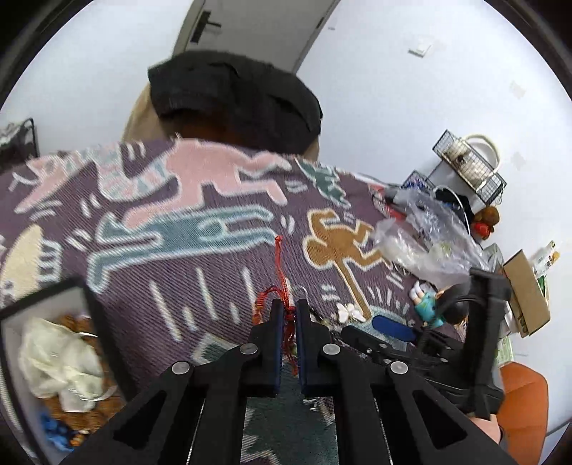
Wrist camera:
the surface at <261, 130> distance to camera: 0.468 m.
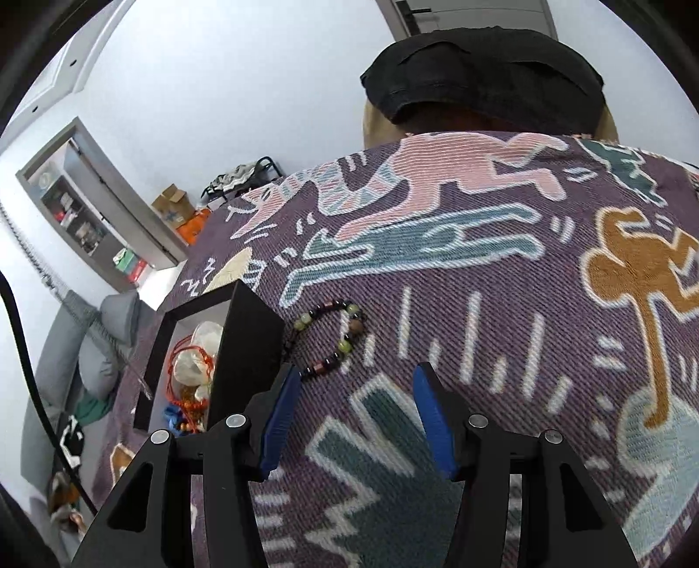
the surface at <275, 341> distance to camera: 0.197 m.
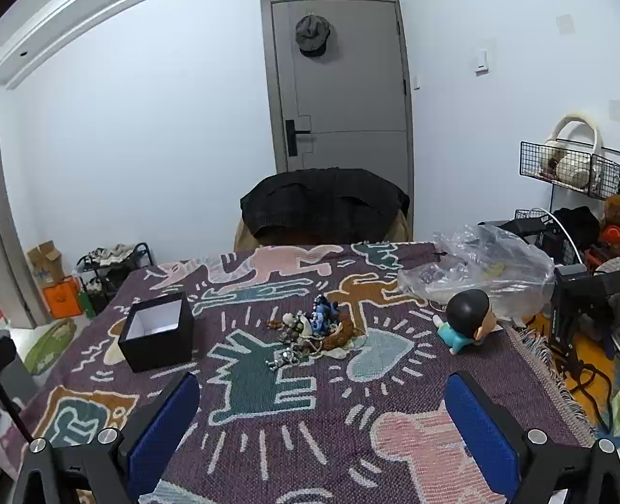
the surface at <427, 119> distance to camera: 1.460 m.
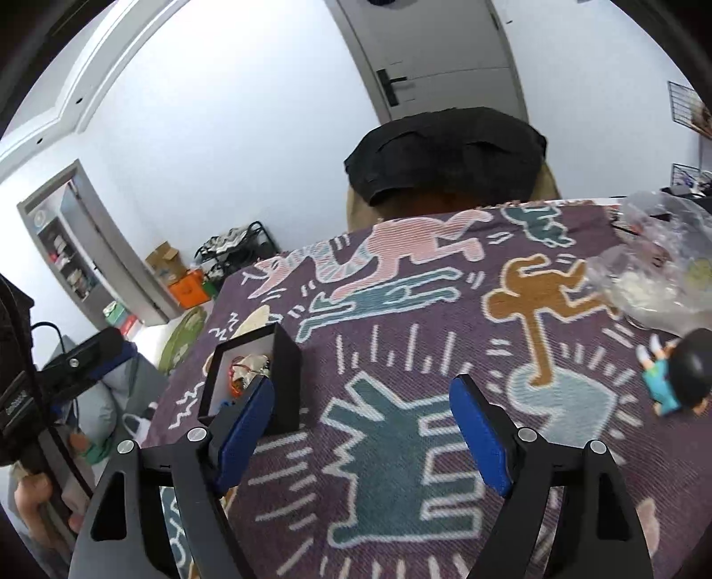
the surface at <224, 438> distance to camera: 0.070 m.
